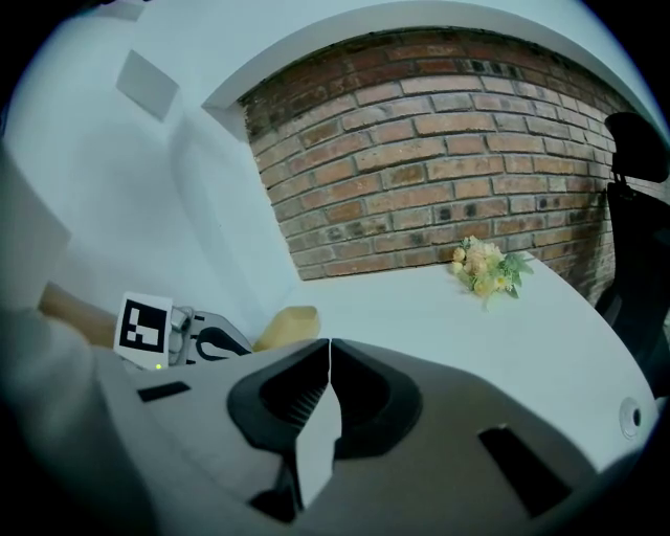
Can you tell if the point at (417,278) is more than 7 inches away from the camera? yes
Which is further into the scene, the point at (400,126) or the point at (307,225)? the point at (307,225)
Depth of the point at (455,327) from the viewer? ~9 inches
Is the point at (404,215) set back farther from the camera than the point at (441,316)? yes
So how far away from us is the point at (426,185) in this picture? ~14 inches
How far is the point at (417,278) from the point at (404,215)? ~7 inches
